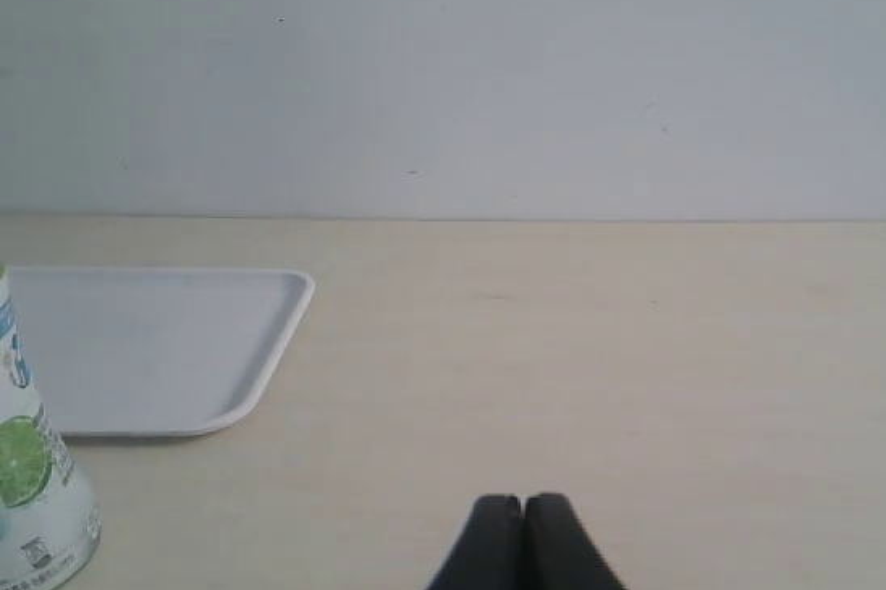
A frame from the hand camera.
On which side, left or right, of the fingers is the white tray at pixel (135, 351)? left
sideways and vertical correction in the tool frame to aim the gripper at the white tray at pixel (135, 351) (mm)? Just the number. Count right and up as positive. -229, -110
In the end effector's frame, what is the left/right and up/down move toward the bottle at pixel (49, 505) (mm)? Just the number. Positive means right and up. -195, -113
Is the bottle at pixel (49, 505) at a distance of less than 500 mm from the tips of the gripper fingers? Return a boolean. true
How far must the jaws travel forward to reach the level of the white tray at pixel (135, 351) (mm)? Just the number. 357
